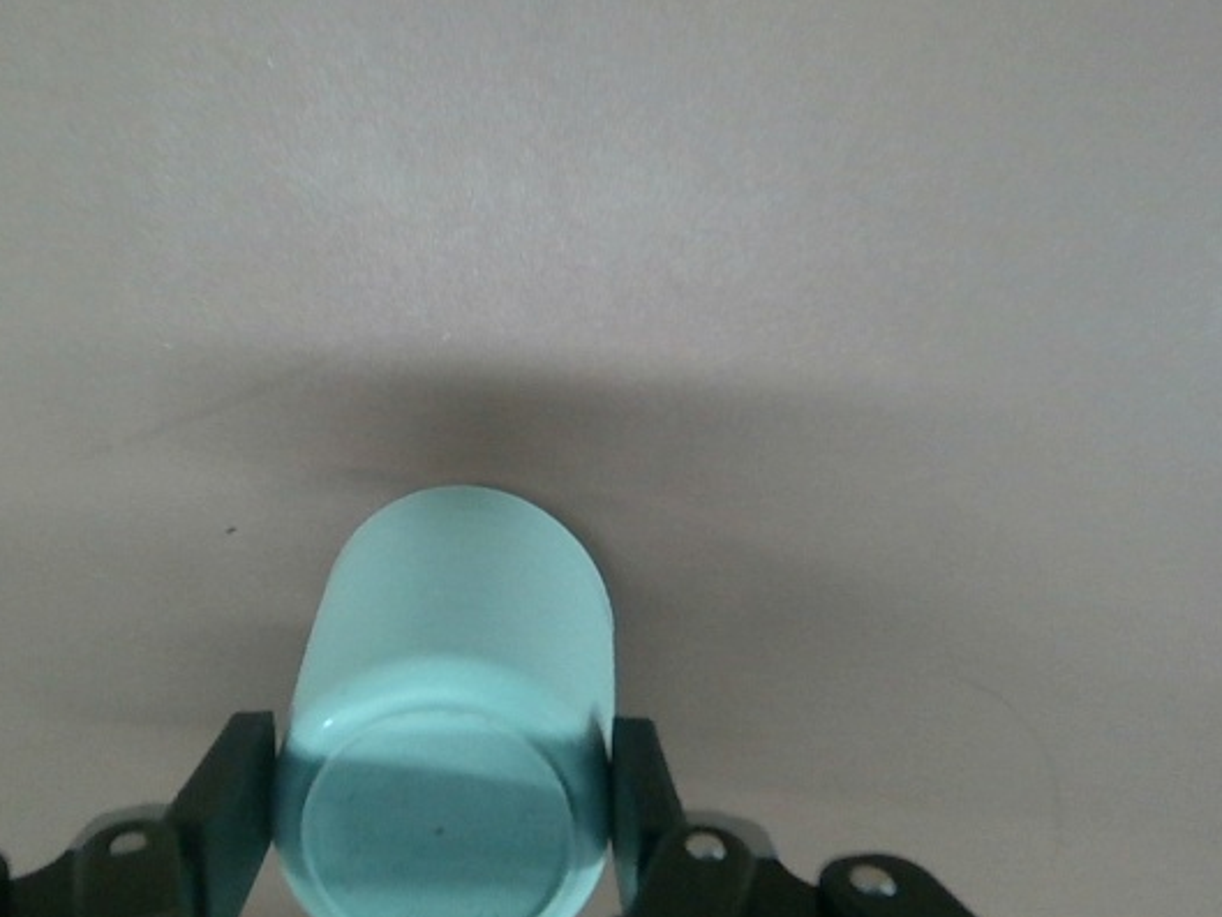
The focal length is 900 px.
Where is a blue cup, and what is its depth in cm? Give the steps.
Position in the image: (442, 781)
Endpoints: (291, 722), (607, 739)
Size in pixels = √((607 - 291)² + (739 - 722)²) = 316 px
Real size ≈ 5.2 cm
Distance from the camera = focal length × real size / size in pixels = 900 × 5.2 / 316 = 14.8 cm
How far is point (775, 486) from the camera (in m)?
0.240
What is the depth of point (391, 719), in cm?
14.0
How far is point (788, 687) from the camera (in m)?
0.250
